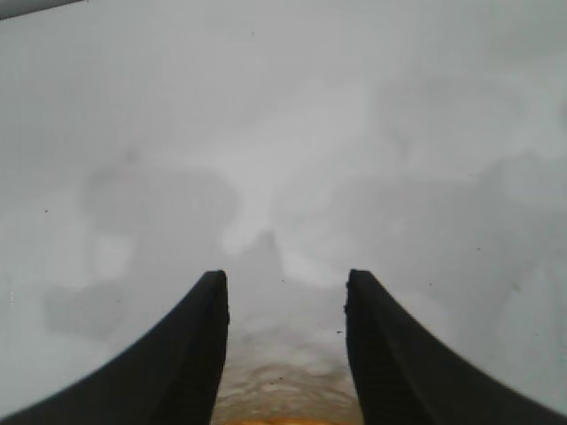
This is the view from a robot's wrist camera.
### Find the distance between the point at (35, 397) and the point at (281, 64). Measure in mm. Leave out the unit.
225

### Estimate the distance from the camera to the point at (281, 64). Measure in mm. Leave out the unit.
276

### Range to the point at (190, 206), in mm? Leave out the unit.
256

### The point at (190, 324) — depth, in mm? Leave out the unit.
91

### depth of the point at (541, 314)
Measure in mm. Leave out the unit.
277

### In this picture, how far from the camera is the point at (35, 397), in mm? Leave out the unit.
236

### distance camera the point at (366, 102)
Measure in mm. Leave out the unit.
276

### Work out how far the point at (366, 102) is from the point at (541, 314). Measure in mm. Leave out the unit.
166

